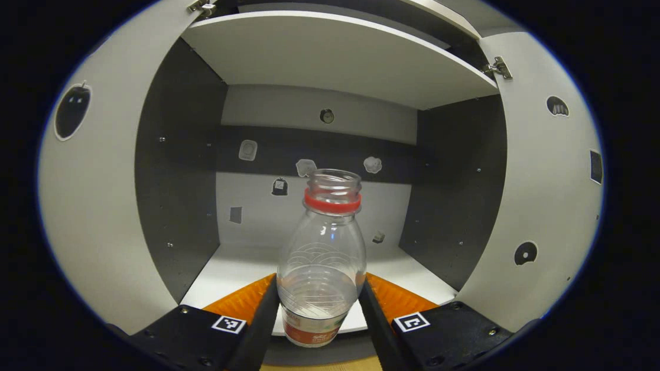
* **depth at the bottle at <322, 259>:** 9.6 cm
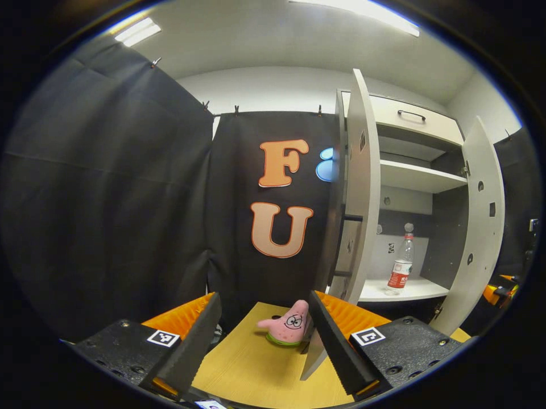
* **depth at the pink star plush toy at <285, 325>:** 47.1 cm
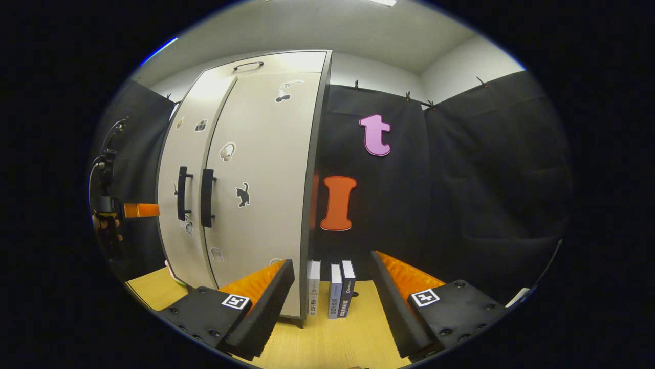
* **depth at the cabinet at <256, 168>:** 34.7 cm
